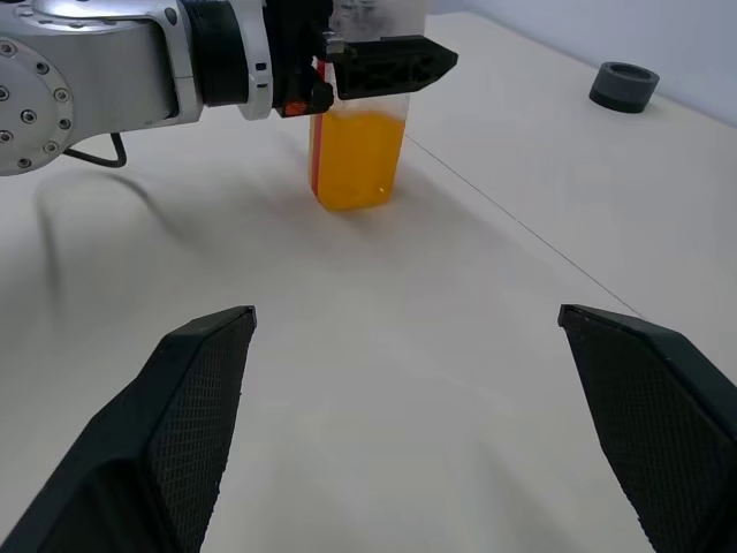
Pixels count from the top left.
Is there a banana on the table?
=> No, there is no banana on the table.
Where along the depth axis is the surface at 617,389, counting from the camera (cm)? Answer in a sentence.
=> The estimated depth of the surface at 617,389 from the camera is 8.1 centimeters.
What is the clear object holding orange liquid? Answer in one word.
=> Bottle
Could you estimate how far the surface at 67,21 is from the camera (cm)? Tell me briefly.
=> The depth at the surface at 67,21 is 18.7 centimeters.
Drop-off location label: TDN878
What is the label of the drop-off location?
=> The drop-off location label is TDN878.
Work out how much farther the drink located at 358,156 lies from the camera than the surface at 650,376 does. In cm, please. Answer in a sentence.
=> The additional distance from the camera to the drink located at 358,156, beyond the surface at 650,376, is 21.8 centimeters.
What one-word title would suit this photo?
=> Robotics
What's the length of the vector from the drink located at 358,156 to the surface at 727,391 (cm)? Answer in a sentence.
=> Between the drink located at 358,156 and the surface at 727,391, the distance is 25.1 centimeters.
